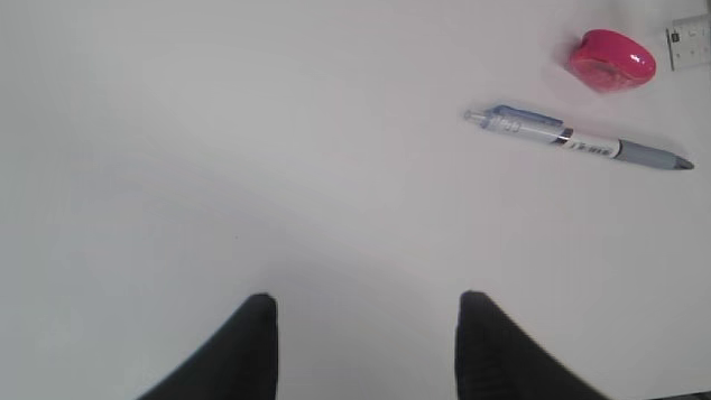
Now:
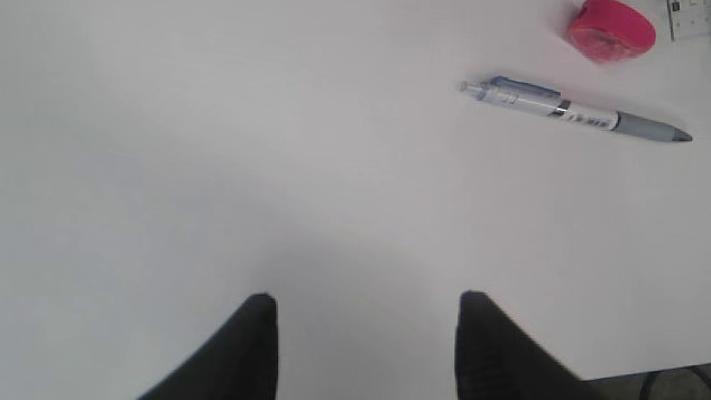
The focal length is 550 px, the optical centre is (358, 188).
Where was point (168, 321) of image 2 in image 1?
[175, 344]
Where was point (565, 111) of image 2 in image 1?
[568, 139]
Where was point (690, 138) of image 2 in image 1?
[691, 166]
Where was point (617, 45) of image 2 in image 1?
[618, 75]
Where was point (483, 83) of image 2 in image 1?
[487, 112]
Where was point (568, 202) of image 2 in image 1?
[571, 228]
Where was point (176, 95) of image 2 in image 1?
[187, 123]
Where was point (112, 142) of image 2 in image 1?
[124, 168]
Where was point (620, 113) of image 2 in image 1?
[622, 141]
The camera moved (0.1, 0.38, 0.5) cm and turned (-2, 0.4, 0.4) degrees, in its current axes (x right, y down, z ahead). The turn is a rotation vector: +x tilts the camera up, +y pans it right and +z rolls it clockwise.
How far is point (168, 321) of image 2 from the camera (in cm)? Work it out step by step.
Match in image 1: (175, 344)
Lens distortion: small
Without the rotation = (175, 344) rotated by (2, -0.4, -0.4) degrees = (173, 325)
Shift in x = 173 − 168 = 5 px, too small to triangulate
Depth by eye ≈ 28.8 cm
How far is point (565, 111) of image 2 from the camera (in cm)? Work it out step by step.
Match in image 1: (568, 139)
Lens distortion: small
Without the rotation = (568, 139) rotated by (2, -0.4, -0.4) degrees = (564, 118)
Shift in y = 118 − 111 = 7 px, too small to triangulate
Depth by eye ≈ 31.2 cm
